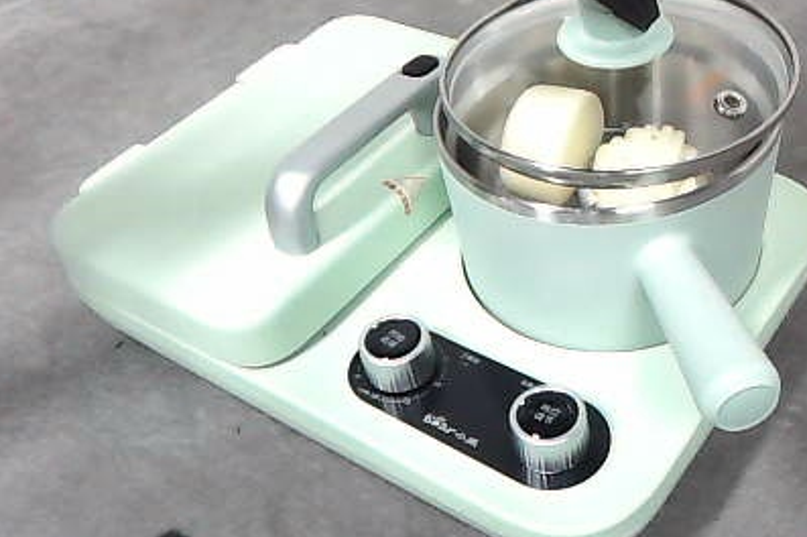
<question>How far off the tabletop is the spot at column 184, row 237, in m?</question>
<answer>0.088 m.</answer>
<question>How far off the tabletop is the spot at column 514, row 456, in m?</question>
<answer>0.056 m.</answer>
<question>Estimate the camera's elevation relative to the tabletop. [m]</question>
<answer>0.376 m.</answer>
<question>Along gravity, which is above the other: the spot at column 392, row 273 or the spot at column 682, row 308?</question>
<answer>The spot at column 682, row 308.</answer>
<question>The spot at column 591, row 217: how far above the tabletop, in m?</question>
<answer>0.136 m.</answer>
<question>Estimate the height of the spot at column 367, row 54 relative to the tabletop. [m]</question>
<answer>0.089 m.</answer>
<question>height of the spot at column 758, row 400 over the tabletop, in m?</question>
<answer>0.109 m.</answer>
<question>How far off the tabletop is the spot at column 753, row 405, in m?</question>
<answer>0.107 m.</answer>
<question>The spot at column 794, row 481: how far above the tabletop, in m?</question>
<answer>0.000 m.</answer>
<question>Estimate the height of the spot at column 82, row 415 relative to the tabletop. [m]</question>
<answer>0.000 m.</answer>
